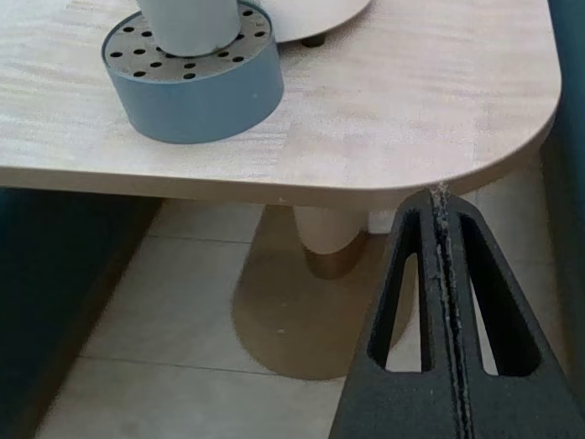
What distance is the tray at (192, 81) from the camera at? In m, please. Number only.
0.368
Along the viewing direction, how far away is the spot at pixel (75, 21)? In m, please. Number only.
0.555
Can you estimate how far the tray at (192, 81) is from the spot at pixel (2, 262)? In m, please. Number only.
0.677
depth check: the spot at pixel (572, 244) vs the spot at pixel (104, 124), which is farther
spot at pixel (572, 244)
Compared with the spot at pixel (2, 262), is the spot at pixel (56, 283) closer to the camera? Write 1 for yes and 0 for no.
0
What's the camera's distance to the spot at pixel (152, 281)? In m, please. Number only.
1.291
How far is the spot at pixel (56, 283) from the spot at pixel (572, 244)? In m, please. Number only.
0.888
Say the depth of the spot at pixel (127, 399). In m, please. Number only.
1.100
